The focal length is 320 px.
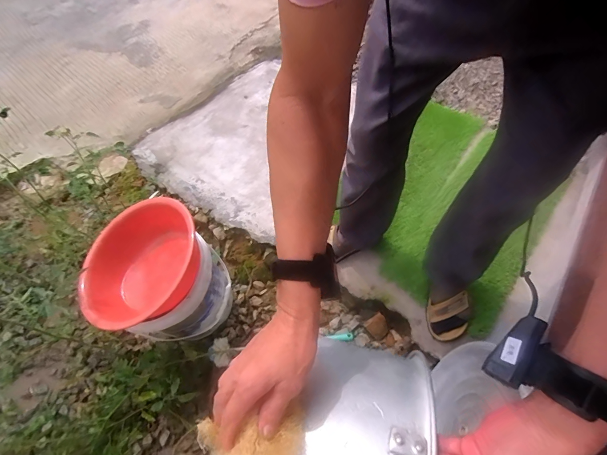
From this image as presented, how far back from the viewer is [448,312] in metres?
0.840

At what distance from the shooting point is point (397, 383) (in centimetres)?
39.6

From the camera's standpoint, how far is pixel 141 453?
85.8cm

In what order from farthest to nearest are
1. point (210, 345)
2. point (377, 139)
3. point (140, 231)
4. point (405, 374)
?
point (210, 345)
point (140, 231)
point (377, 139)
point (405, 374)

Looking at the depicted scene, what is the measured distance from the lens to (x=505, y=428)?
28.9 centimetres

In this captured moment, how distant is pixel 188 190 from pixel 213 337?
57.9 cm

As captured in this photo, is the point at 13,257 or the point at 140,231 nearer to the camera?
the point at 140,231

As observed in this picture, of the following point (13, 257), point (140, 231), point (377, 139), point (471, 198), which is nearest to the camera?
point (377, 139)

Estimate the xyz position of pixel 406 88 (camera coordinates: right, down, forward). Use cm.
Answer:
(17.6, -23.9, 55.2)

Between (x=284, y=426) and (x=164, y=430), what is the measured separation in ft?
2.471

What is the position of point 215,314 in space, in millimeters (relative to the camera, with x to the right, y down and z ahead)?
(-262, 259, 959)

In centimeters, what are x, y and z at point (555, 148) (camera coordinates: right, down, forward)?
(40.8, -12.8, 52.1)

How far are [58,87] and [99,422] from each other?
5.804 ft

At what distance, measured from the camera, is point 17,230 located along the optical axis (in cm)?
125.6

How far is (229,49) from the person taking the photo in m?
1.924

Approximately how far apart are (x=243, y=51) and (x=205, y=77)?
322 millimetres

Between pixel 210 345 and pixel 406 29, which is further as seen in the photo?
pixel 210 345

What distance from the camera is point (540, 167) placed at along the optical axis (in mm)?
544

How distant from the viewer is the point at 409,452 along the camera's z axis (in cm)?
32.6

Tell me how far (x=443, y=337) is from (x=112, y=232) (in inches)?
35.07

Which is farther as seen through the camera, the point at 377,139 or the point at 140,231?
the point at 140,231

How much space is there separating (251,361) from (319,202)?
0.177 metres

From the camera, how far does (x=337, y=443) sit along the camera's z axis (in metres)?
0.331
